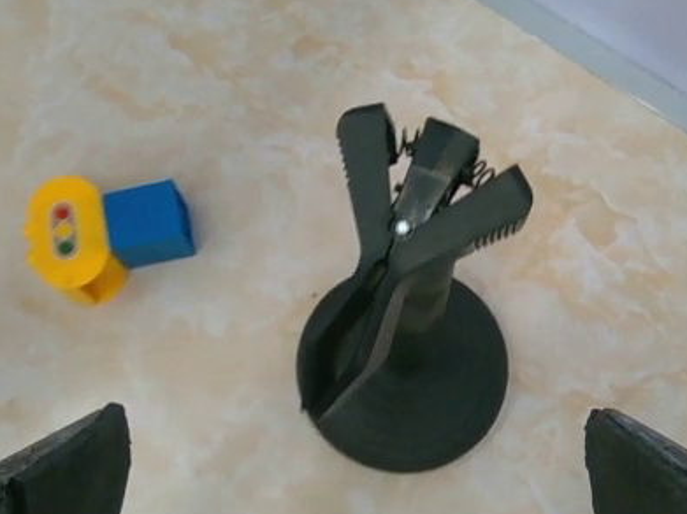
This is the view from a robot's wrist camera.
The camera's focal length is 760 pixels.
point 649,6 distance from viewpoint: 44.1 cm
point-to-point distance point 427,220–point 649,6: 32.7 cm
nearer the camera, point 585,286 or point 385,157: point 385,157
point 552,342 camera range: 40.1 cm
